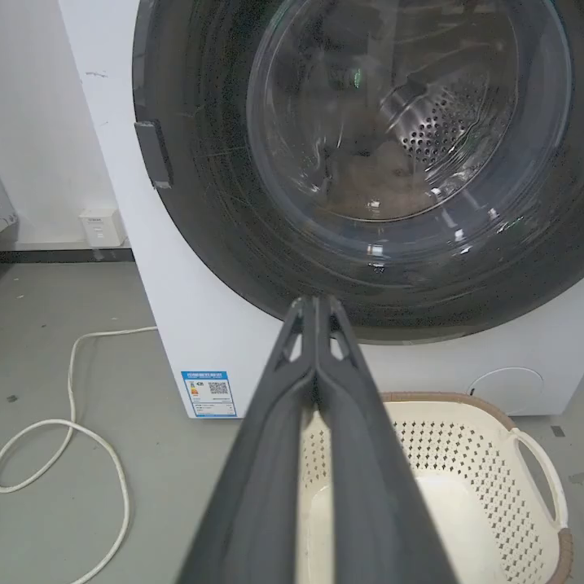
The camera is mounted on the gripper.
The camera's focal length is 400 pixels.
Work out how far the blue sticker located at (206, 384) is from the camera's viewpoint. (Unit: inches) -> roughly 23.6 inches
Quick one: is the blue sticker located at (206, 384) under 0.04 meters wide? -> no
